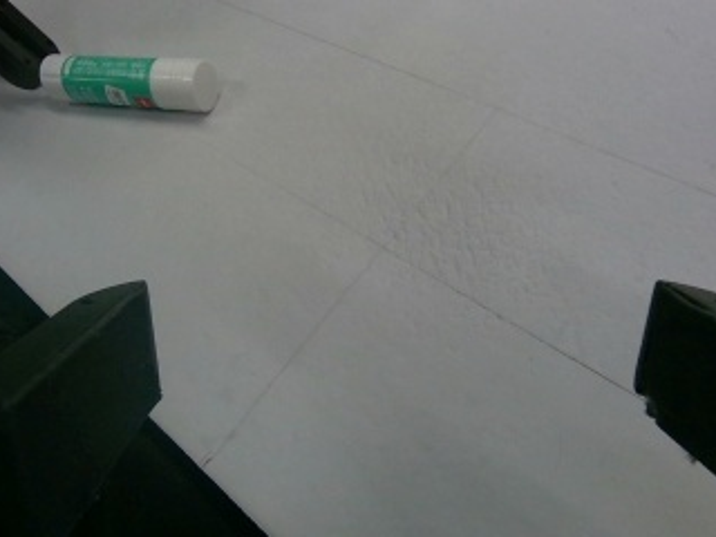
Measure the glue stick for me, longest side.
Roughly 0.099 metres.

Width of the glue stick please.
Maybe 0.024 metres.

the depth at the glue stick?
It's about 0.251 metres away.

